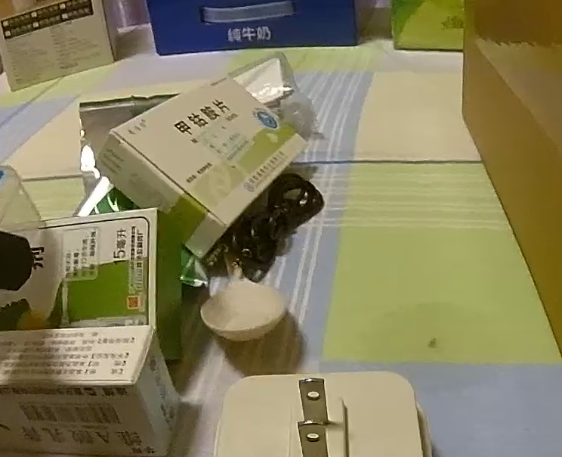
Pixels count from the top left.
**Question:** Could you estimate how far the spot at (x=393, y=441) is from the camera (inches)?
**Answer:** 4.8 inches, roughly.

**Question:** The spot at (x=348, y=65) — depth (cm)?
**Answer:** The spot at (x=348, y=65) sits about 51.3 centimetres away.

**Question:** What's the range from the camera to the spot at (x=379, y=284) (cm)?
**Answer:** Approximately 24.7 centimetres.

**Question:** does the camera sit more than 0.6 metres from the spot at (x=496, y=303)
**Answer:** no

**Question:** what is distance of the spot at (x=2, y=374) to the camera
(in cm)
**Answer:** Around 16.8 centimetres.

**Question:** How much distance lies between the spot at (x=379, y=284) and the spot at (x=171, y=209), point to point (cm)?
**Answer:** roughly 9.8 centimetres

